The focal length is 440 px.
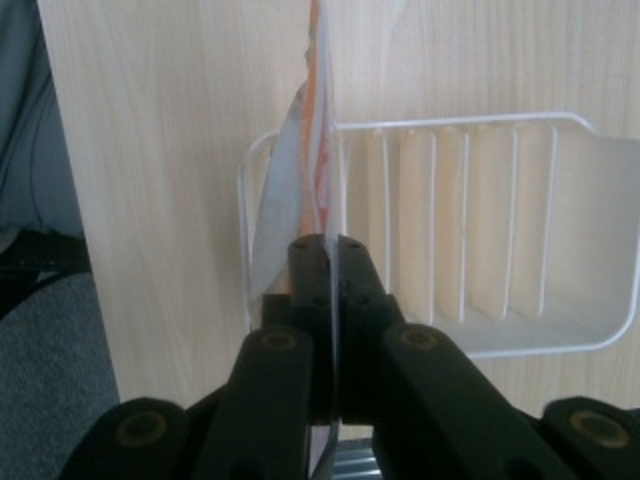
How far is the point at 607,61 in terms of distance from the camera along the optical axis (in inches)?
13.26

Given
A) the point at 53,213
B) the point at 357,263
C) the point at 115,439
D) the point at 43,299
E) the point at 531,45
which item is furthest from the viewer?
the point at 43,299

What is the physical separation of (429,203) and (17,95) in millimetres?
341

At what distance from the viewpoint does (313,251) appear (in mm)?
108

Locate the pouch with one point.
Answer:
(301,171)

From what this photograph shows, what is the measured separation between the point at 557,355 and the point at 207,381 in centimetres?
30.5

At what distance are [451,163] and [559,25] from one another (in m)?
0.128

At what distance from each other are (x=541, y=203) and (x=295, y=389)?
0.296 metres

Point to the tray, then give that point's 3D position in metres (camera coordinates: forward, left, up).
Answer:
(501, 219), at (0.320, -0.128, 0.015)

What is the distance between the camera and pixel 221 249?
33.7 cm

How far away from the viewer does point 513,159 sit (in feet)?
0.975

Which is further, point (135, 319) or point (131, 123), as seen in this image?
point (135, 319)

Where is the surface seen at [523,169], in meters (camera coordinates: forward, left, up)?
(0.310, -0.138, 0.049)

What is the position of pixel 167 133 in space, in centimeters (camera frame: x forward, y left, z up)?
(31.1, 11.3, 7.9)

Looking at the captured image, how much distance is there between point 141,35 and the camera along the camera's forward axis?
11.57 inches

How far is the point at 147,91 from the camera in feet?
0.994

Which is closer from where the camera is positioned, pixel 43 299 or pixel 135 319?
pixel 135 319

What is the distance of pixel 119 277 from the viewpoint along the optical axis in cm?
33.0

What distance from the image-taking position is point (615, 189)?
0.283 m
